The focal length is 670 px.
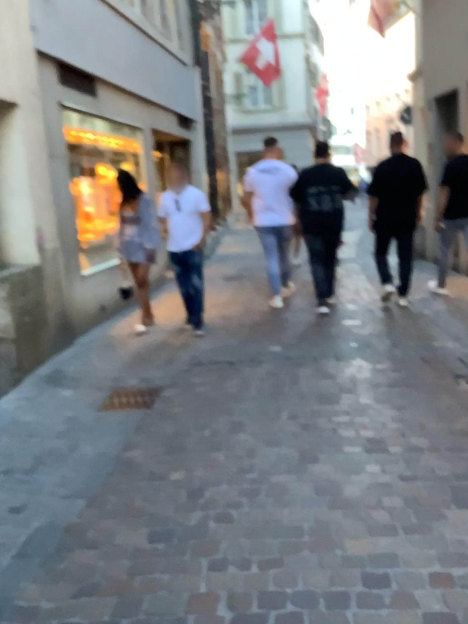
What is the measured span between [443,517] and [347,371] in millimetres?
1839

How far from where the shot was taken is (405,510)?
2.69 m

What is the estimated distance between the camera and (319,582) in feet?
7.33

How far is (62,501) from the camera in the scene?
3.05 m

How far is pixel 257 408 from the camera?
4.00 metres

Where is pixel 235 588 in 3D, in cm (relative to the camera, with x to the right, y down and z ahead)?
(1, 93, 224)

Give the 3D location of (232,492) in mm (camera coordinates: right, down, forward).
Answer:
(-6, 803, 2959)

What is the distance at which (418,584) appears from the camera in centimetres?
217

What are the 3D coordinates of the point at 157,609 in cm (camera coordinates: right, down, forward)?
(-25, 97, 216)

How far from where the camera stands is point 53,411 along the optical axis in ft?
14.0

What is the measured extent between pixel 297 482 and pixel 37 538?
44.8 inches

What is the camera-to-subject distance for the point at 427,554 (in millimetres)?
2361

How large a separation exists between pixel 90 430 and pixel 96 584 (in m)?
1.66

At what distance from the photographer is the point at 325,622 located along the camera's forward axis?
6.62ft

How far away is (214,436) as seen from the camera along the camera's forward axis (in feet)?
12.0
